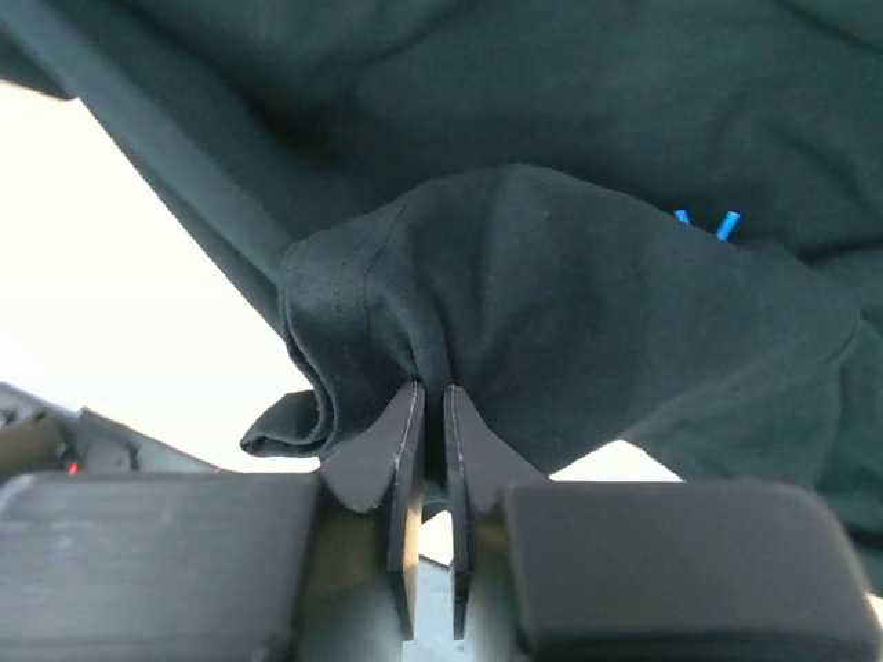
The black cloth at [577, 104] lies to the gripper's right.
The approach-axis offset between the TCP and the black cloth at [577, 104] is 14.2 cm.
